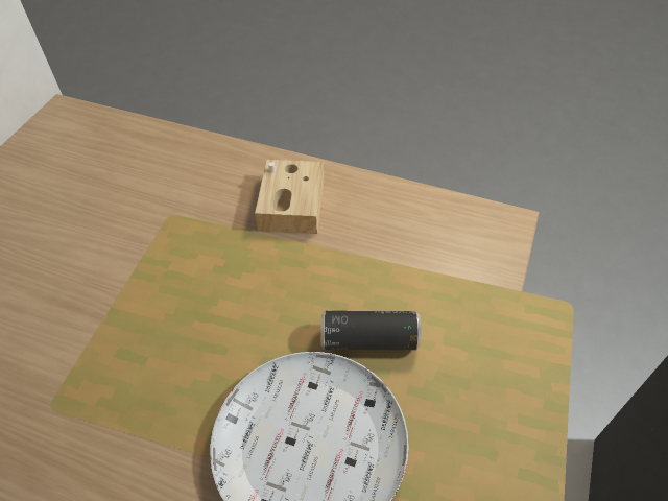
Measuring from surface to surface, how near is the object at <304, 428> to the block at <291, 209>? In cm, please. 22.9 cm.
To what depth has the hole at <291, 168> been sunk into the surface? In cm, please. 1.5 cm.
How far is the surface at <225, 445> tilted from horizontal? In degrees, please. 28 degrees.
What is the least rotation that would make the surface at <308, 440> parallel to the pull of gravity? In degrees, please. 90 degrees.
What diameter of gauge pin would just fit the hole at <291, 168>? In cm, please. 2.3 cm.
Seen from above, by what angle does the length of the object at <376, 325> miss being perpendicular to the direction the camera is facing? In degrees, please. 1 degree.
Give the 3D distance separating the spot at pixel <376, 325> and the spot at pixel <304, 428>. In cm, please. 16.2 cm.
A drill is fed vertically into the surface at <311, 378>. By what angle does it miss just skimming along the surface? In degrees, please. 70 degrees.
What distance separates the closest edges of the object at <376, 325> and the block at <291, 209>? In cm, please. 17.1 cm.
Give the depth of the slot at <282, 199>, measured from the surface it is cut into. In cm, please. 3.0 cm.
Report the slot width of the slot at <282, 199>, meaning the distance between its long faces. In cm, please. 2.7 cm.
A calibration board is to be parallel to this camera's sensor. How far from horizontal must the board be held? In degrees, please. 39 degrees.
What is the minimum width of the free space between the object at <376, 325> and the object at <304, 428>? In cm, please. 0.7 cm.
